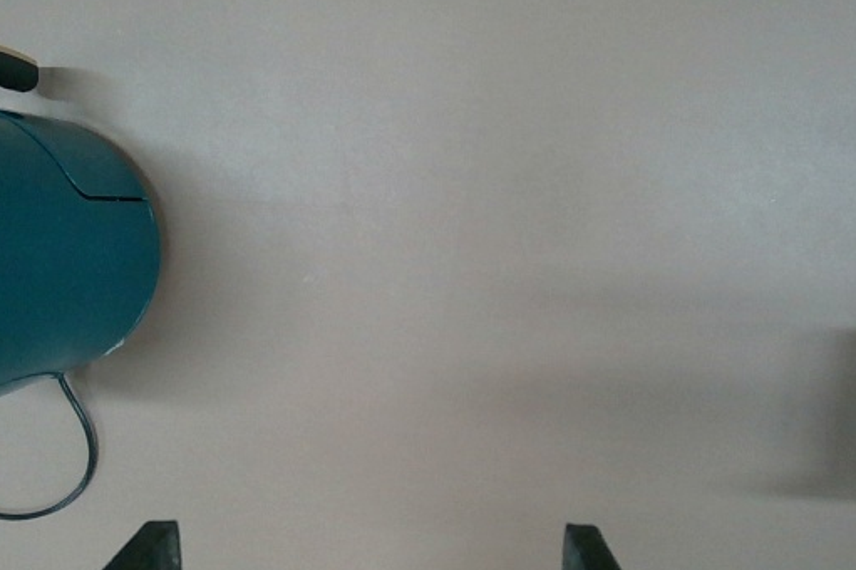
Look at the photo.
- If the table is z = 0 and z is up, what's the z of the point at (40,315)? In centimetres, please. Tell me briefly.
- Relative to the table, the height of the point at (40,315) is 18.7 cm.
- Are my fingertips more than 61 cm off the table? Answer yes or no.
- no
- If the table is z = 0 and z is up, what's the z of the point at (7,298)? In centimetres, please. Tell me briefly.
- Relative to the table, the height of the point at (7,298) is 22.2 cm.
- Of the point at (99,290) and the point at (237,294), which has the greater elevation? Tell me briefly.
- Of the point at (99,290) and the point at (237,294), the point at (99,290) is higher.
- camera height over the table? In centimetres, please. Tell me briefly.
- The camera is 60.4 cm above the table.
